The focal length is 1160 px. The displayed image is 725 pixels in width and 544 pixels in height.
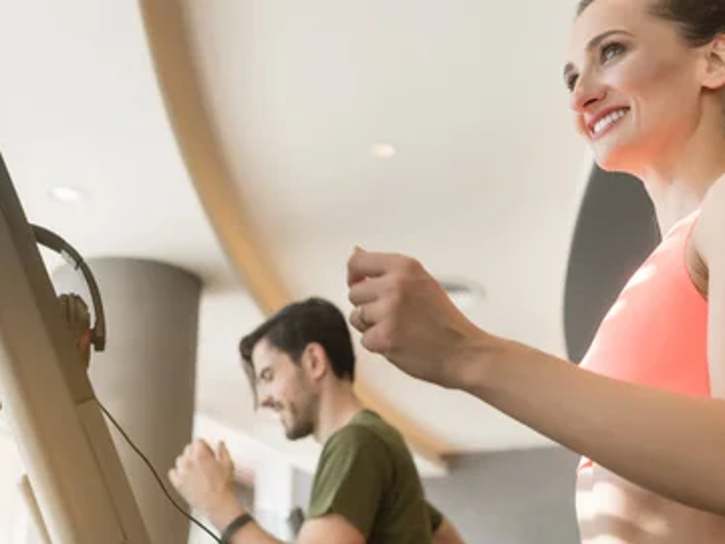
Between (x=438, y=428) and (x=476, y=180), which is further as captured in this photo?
(x=438, y=428)

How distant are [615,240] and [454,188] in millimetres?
604

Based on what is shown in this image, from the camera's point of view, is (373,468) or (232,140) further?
(232,140)

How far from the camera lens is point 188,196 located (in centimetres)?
377

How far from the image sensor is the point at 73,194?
3.77 m

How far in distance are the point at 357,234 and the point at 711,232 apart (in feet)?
12.1

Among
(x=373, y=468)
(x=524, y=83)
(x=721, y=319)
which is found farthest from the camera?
(x=524, y=83)

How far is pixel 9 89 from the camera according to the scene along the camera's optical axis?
10.3 feet

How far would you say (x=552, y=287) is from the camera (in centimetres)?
501

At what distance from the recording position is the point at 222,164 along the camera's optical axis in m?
3.86

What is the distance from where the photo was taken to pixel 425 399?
647 cm

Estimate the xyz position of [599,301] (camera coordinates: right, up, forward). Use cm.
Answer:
(95, -12, 464)

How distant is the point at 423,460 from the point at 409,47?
15.5 feet

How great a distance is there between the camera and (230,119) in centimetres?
356

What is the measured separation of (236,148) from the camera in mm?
3741

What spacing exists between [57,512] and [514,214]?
12.2ft

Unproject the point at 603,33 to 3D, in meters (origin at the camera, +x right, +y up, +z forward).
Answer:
(0.19, 0.19, 0.93)

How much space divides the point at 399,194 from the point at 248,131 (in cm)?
66

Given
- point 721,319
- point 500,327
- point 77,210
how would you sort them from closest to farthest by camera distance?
1. point 721,319
2. point 77,210
3. point 500,327

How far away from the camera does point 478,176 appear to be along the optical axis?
392cm

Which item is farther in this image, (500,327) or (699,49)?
(500,327)

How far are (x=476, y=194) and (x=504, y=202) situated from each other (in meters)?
0.13

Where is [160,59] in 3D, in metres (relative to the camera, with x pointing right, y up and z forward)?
(-0.54, 0.57, 3.13)
